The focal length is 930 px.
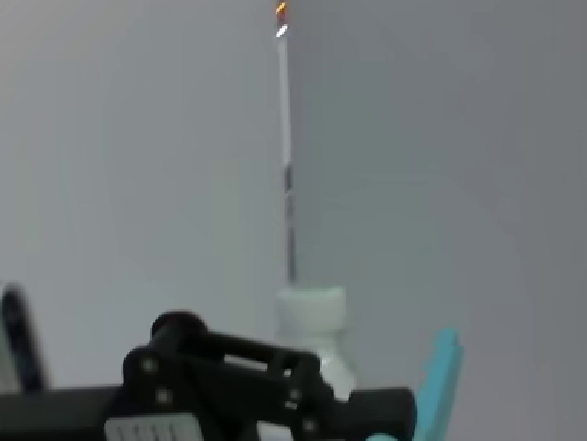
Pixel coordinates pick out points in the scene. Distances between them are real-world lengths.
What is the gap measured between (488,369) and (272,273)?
28.2cm

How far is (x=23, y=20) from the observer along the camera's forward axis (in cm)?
79.9

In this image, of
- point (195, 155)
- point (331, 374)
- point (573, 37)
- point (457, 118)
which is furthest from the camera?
point (195, 155)

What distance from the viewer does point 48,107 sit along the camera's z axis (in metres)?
0.81

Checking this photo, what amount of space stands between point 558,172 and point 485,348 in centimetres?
14.9

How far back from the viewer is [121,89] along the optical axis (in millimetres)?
843

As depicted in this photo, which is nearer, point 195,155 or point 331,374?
point 331,374

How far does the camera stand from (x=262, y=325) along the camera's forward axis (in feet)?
3.01

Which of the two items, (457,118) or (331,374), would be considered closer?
(331,374)

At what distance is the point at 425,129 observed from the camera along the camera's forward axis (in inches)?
29.49

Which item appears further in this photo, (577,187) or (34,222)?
(34,222)

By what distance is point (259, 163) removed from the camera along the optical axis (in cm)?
91.5

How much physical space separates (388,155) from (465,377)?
0.20m

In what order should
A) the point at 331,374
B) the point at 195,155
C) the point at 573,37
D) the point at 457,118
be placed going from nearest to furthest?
the point at 331,374
the point at 573,37
the point at 457,118
the point at 195,155

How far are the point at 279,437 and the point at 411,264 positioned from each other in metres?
0.39

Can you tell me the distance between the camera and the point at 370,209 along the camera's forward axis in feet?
2.68

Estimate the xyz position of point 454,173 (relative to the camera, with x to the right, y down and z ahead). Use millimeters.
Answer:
(123, -36, 721)

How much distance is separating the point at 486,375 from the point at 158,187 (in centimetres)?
34.5

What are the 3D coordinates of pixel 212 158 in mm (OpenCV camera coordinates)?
(-78, -60, 889)

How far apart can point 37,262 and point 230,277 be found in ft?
0.62

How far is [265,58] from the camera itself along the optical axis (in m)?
0.92

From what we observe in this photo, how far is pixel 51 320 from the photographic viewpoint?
81.2 cm

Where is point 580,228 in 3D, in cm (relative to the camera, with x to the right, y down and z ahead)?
(18.7, 0.6, 62.1)
